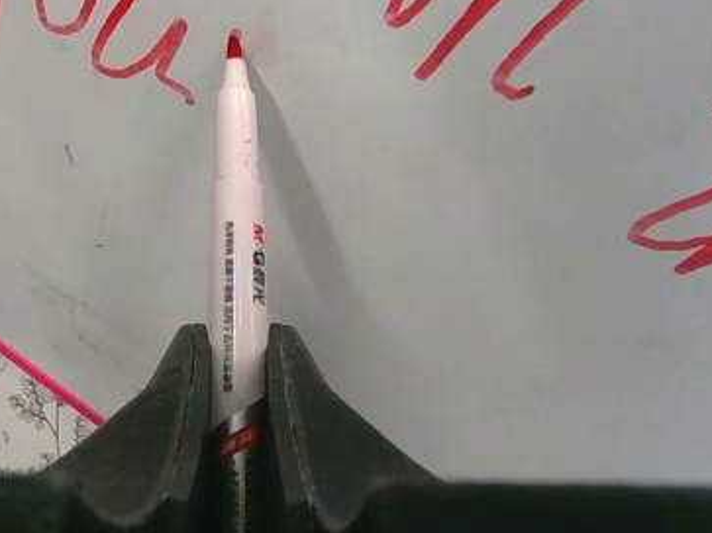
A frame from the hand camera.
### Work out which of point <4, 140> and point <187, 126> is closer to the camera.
point <187, 126>

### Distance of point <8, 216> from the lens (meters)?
0.217

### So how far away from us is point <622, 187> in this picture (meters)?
0.143

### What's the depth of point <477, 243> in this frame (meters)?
0.161

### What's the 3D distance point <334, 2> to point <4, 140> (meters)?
0.108

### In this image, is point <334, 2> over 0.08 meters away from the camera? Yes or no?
Yes.

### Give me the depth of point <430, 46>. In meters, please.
0.141

